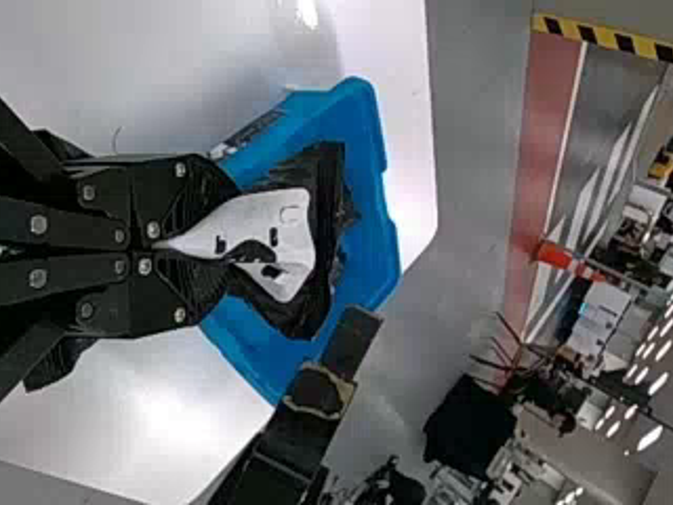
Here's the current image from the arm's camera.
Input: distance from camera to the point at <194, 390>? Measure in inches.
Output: 20.6 in
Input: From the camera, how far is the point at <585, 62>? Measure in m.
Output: 3.227 m
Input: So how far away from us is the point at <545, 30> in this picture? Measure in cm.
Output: 229.1 cm
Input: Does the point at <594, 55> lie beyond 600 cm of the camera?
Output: no
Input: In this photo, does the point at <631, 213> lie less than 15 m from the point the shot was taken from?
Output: yes
